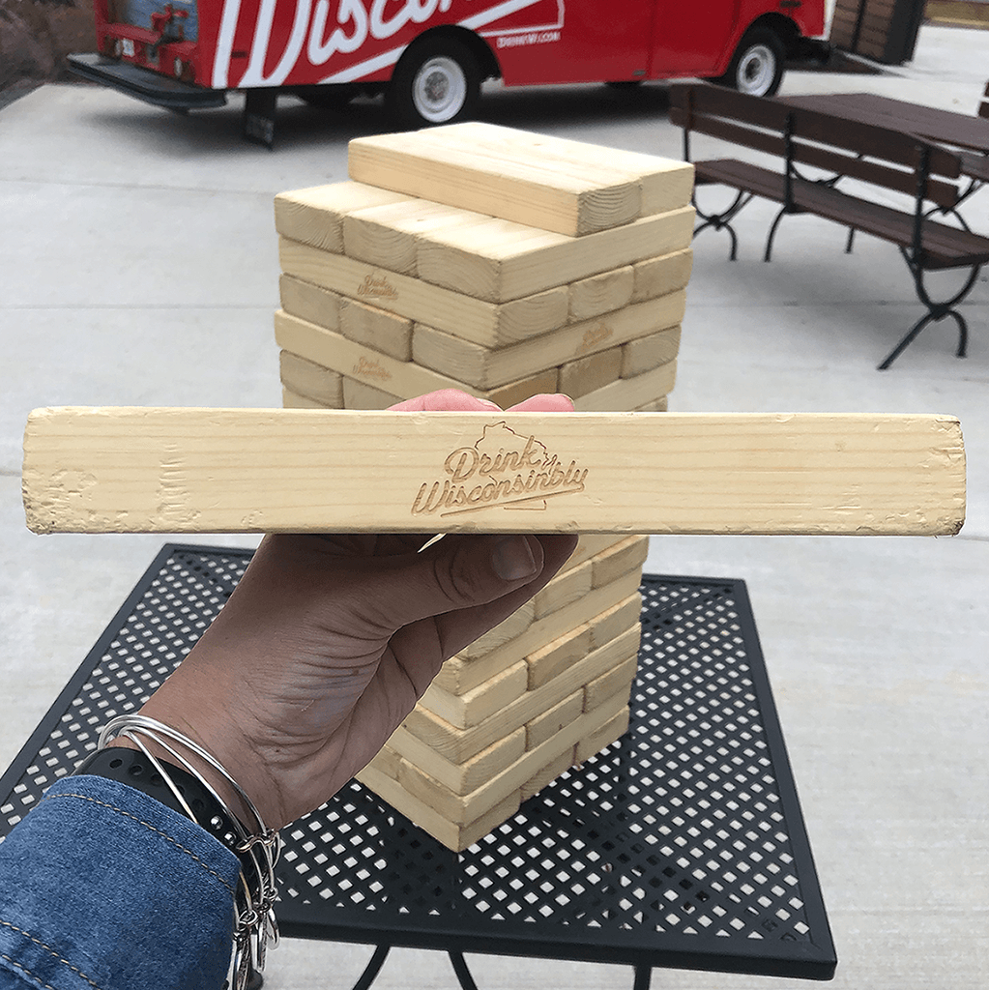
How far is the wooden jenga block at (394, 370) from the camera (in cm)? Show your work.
Edge pixels: (275, 329), (521, 401)
Actual size ~ 14.7 cm
Size in the image = sqrt((521 - 275)**2 + (401 - 329)**2) = 256 px
Focal length ~ 1040 px
Depth = focal length * actual size / size in the image = 1040 * 14.7 / 256 = 59.7 cm
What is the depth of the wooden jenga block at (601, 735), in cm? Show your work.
Edge pixels: (574, 758), (628, 716)
Actual size ~ 4.7 cm
Size in the image = sqrt((628 - 574)**2 + (758 - 716)**2) = 68 px
Depth = focal length * actual size / size in the image = 1040 * 4.7 / 68 = 71.9 cm
